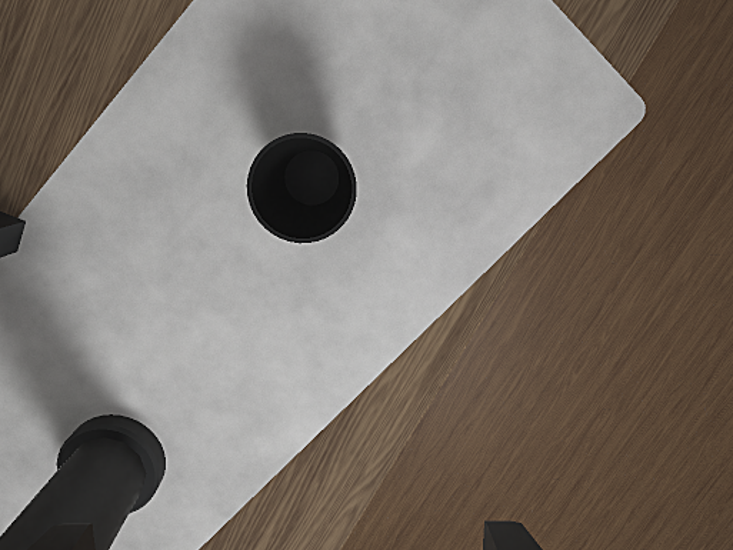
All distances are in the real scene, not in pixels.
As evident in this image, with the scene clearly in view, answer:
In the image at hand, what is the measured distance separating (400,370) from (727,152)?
125.4 centimetres

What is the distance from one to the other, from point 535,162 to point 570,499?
140.3 cm

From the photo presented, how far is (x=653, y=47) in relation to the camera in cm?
129.3

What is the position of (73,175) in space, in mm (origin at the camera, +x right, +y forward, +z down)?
(-234, 440, -80)

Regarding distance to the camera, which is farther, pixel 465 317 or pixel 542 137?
pixel 465 317

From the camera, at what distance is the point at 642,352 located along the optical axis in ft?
4.845

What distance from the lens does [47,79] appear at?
422 mm

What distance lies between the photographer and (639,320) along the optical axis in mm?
1455

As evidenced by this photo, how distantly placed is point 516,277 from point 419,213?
102.3 cm

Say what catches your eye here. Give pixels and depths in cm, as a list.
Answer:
- cup [302, 187]: 44.3 cm

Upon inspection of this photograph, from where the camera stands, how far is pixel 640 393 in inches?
59.28

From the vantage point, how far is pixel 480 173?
0.447 metres

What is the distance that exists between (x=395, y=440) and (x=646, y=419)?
49.94 inches

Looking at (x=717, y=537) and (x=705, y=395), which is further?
(x=717, y=537)

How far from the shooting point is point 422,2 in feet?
1.361

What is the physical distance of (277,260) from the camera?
46.1cm

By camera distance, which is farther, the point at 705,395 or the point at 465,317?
the point at 705,395

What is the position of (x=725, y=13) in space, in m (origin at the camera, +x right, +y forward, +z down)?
(0.804, 1.278, -0.587)
